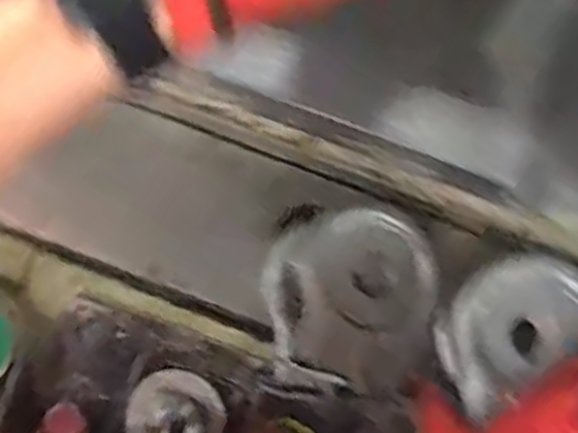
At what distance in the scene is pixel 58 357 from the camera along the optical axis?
57.6cm

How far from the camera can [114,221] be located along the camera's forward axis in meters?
0.620

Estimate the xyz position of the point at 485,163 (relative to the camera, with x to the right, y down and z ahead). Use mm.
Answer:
(112, -31, 490)

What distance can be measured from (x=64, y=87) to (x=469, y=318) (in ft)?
1.096

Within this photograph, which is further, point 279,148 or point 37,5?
point 279,148

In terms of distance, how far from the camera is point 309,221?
56.3 cm

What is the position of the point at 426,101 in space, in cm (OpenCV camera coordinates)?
(8.1, -6.9, 49.8)

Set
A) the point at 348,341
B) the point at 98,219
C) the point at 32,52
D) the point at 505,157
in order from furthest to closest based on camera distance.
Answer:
the point at 98,219, the point at 348,341, the point at 505,157, the point at 32,52

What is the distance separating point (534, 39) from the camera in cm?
48.8

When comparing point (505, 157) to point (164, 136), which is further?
point (164, 136)

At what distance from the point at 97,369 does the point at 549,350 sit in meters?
0.297

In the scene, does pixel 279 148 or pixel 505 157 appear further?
pixel 279 148

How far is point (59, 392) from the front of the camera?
0.575m

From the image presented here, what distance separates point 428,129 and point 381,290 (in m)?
0.111

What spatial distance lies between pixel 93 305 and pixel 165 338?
5.6 centimetres

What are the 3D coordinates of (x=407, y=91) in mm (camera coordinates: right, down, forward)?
(70, -75, 500)

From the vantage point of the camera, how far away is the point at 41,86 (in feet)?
0.946

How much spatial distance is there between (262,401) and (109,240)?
165 millimetres

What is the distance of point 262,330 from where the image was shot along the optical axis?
56.5 cm

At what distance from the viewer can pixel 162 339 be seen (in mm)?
580

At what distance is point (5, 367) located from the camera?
55.6 cm

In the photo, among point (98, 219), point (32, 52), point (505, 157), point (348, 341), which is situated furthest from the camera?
point (98, 219)

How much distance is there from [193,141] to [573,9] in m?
0.282
